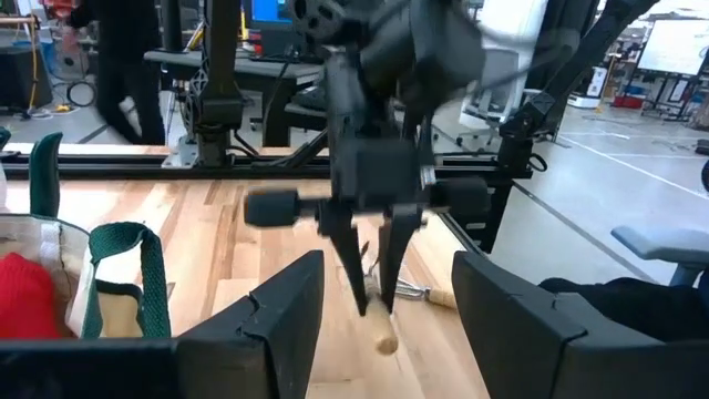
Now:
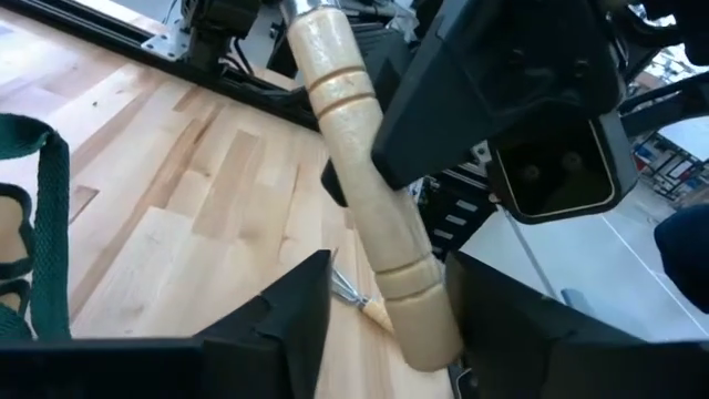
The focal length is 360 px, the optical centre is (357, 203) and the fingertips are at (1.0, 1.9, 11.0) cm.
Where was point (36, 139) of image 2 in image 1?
[135, 237]
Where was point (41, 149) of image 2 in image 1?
[140, 245]
